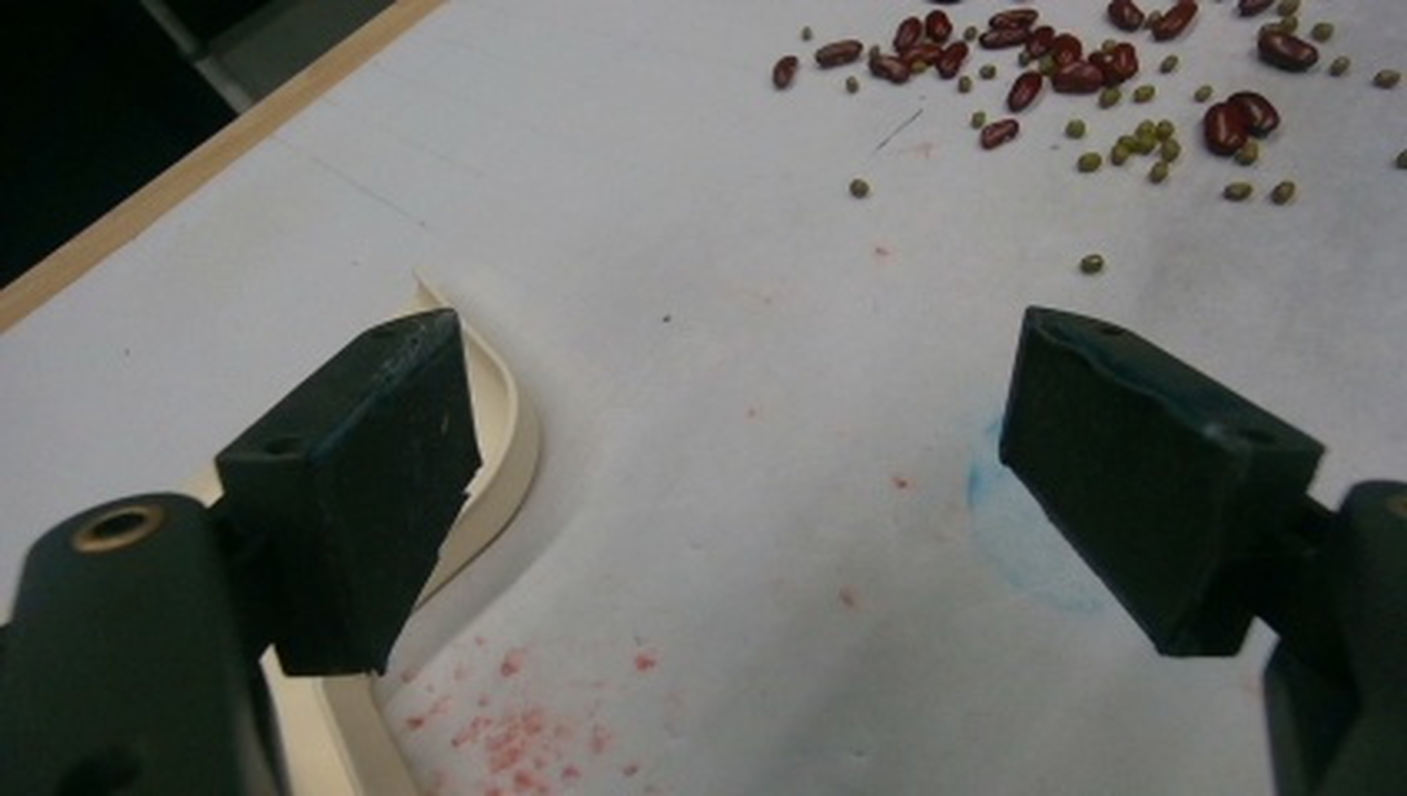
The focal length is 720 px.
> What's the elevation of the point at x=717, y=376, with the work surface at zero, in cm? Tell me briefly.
It's 0.0 cm up.
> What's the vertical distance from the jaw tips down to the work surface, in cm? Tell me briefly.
I'd estimate 6.6 cm.
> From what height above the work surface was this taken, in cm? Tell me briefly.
It's 15.0 cm up.
